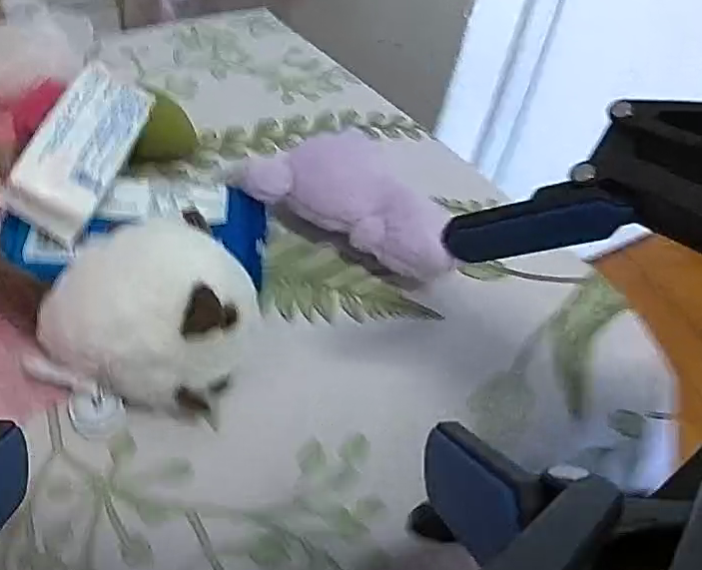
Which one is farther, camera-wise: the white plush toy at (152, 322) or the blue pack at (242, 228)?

The blue pack

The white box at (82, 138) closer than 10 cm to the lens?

No

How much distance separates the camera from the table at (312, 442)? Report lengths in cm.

Approx. 30.2 cm

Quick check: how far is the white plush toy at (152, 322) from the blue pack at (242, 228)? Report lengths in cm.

Approx. 10.9 cm

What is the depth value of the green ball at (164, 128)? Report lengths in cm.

Approx. 37.9 cm

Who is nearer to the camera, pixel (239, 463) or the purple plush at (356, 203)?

Pixel (239, 463)

